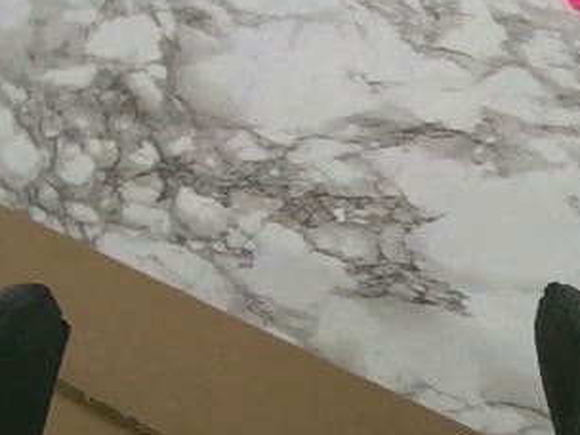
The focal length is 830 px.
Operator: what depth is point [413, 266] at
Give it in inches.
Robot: 17.5 in.
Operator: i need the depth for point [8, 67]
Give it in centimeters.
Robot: 57.1 cm.
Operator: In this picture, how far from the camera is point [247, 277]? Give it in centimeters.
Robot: 46.4 cm.
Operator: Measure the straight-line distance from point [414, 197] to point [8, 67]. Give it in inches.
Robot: 11.8 in.
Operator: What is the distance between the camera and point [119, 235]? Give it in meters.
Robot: 0.495 m.
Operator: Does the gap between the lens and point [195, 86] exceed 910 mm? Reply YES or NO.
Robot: NO.
